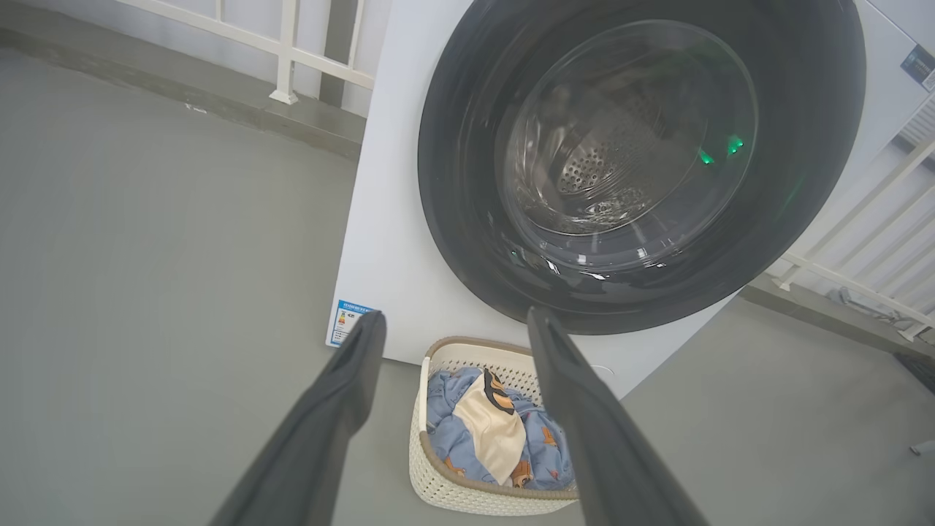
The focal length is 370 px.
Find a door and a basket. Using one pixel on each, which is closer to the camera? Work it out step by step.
Door: at (804, 109), depth ≈ 35.6 cm
Basket: at (437, 489), depth ≈ 43.8 cm
Comparison: 35.6 < 43.8
Answer: door
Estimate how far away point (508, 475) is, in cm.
48.7
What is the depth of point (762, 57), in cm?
35.4
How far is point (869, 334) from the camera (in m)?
1.497
